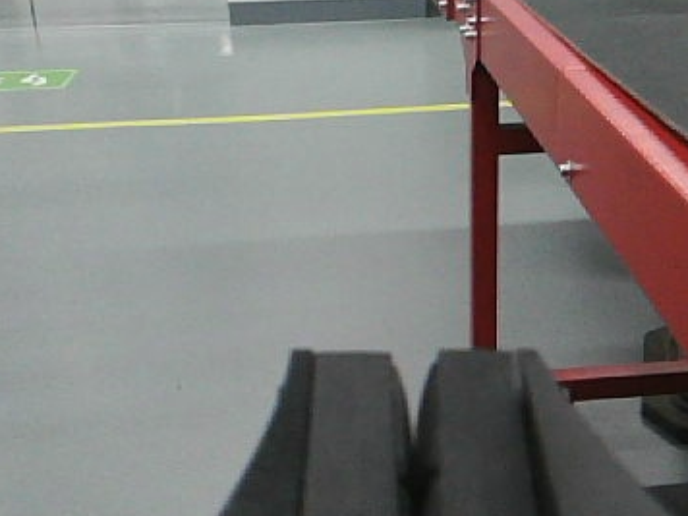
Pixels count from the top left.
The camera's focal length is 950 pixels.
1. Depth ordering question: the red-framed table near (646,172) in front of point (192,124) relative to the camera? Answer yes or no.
Yes.
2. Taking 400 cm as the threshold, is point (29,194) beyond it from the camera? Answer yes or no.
No.
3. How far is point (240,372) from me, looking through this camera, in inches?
70.2 in.
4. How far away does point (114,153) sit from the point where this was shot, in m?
2.849 m.
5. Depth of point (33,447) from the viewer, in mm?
1630 mm.
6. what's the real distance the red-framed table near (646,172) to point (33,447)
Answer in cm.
127.3 cm.
